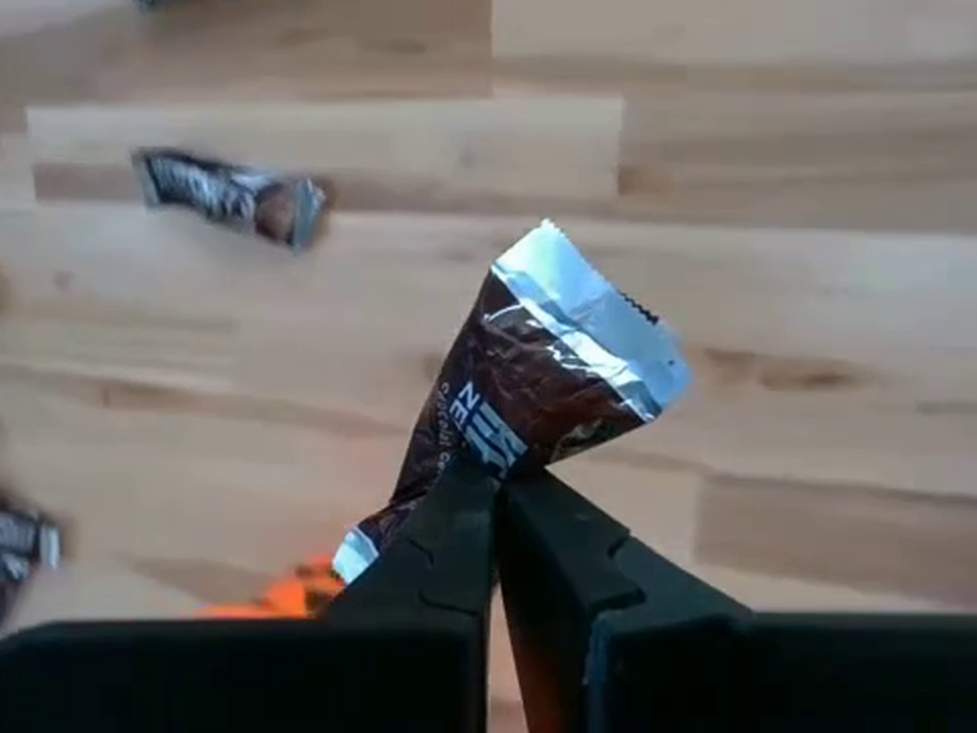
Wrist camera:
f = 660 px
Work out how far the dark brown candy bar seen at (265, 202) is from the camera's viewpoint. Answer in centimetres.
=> 27.4 centimetres
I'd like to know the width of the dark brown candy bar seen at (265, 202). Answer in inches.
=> 1.0 inches
